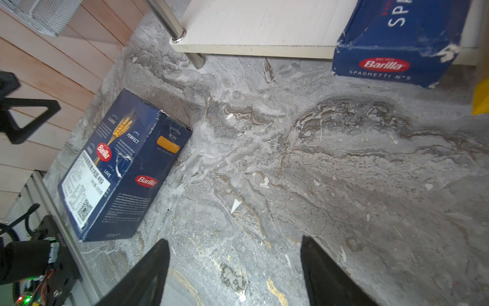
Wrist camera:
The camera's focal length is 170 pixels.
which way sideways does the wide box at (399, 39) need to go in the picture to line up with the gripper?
left
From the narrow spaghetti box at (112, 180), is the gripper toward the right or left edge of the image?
right
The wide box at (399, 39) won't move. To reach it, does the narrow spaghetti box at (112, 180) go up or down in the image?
up
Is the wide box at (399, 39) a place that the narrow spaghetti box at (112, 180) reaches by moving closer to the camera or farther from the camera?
closer
